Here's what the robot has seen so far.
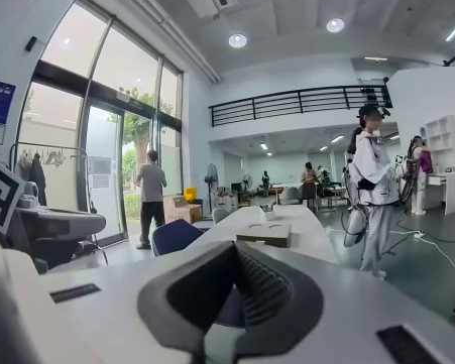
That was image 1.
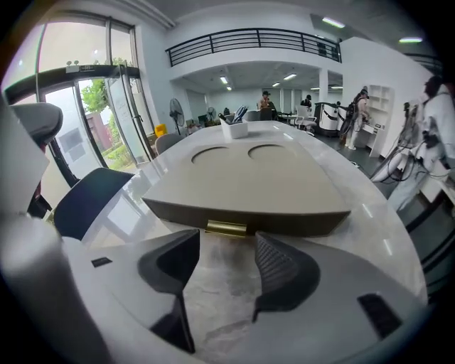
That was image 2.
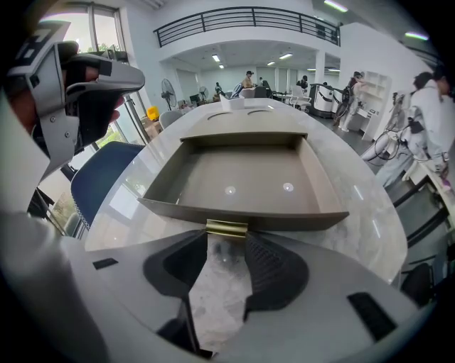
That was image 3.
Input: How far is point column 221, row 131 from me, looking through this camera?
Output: 0.16 m
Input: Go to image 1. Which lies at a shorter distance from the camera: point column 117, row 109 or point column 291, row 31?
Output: point column 117, row 109
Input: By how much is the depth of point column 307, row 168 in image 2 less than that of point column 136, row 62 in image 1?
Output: 2.40 m
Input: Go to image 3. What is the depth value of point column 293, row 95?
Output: 2.18 m
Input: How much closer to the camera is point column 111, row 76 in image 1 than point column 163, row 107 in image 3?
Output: 0.57 m
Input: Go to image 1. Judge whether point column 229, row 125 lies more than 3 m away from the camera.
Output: yes
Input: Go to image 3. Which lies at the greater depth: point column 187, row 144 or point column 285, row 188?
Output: point column 187, row 144
